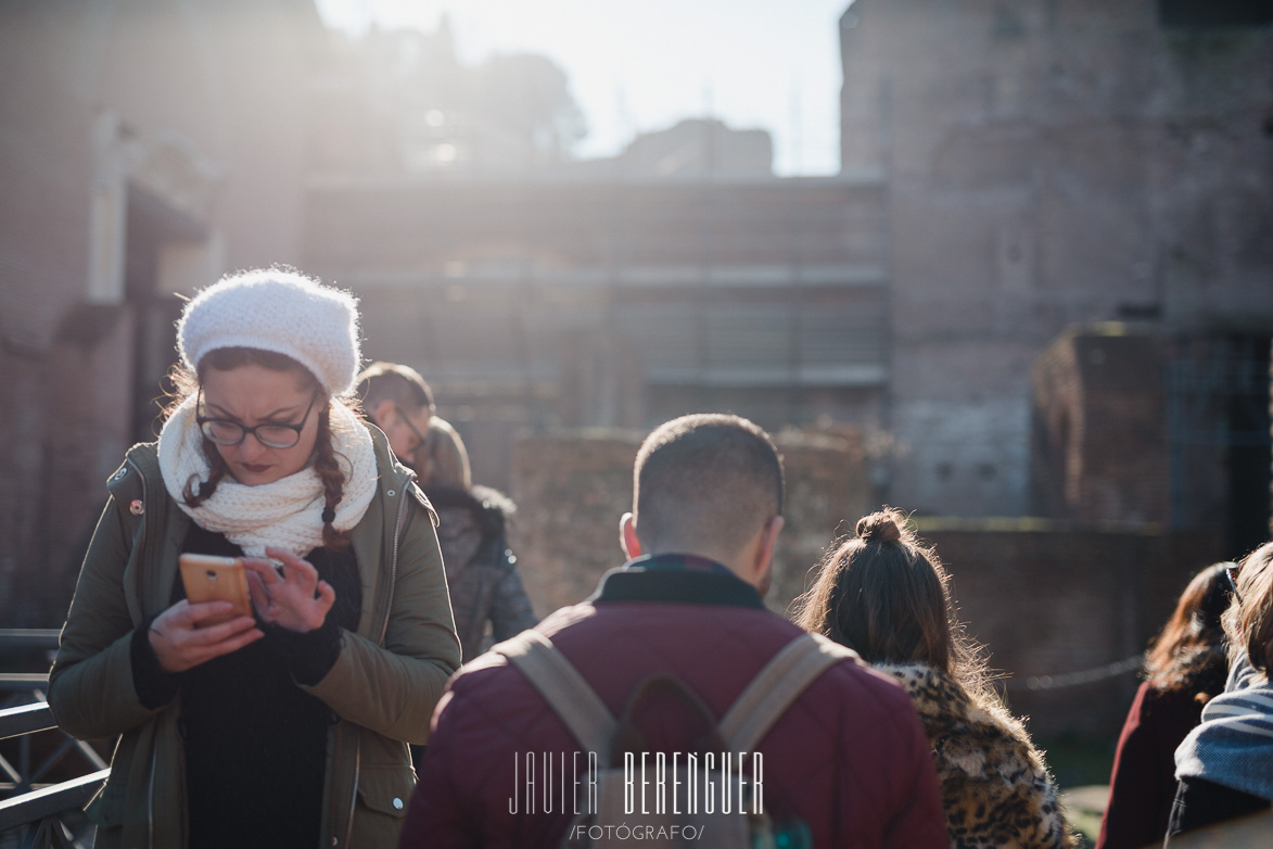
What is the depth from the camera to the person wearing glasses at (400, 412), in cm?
292.6
